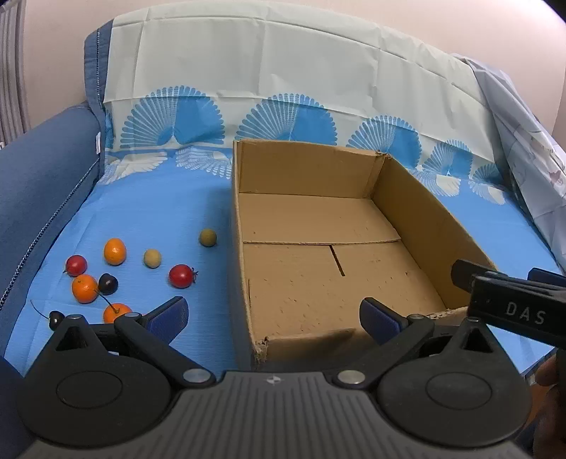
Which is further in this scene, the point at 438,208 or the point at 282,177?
the point at 282,177

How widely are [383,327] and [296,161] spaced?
0.373 metres

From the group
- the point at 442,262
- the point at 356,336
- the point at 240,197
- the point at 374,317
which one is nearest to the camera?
the point at 374,317

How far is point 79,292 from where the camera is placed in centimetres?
26.3

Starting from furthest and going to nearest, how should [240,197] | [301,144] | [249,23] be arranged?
[249,23] → [240,197] → [301,144]

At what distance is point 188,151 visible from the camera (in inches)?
24.40

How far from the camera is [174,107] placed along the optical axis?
559 millimetres

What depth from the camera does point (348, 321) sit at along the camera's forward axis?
0.286 m

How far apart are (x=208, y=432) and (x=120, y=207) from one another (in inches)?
19.61

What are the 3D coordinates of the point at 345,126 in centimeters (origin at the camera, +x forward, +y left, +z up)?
(66.3, -19.3, 30.2)

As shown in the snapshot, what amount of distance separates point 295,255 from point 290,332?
12.3cm

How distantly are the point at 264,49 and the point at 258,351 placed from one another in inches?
25.74

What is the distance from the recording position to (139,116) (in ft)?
1.783

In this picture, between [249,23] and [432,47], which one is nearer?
[249,23]

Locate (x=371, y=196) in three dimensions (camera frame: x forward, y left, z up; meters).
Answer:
(0.503, -0.194, 0.082)

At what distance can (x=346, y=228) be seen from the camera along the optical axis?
425mm

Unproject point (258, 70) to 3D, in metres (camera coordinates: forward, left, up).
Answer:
(0.555, 0.042, 0.408)

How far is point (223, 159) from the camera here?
629mm

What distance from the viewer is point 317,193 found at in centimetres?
49.0

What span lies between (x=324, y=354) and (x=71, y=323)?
14.7 centimetres

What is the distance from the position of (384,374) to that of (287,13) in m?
0.743

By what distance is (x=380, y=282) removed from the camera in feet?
1.114

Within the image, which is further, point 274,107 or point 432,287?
point 274,107
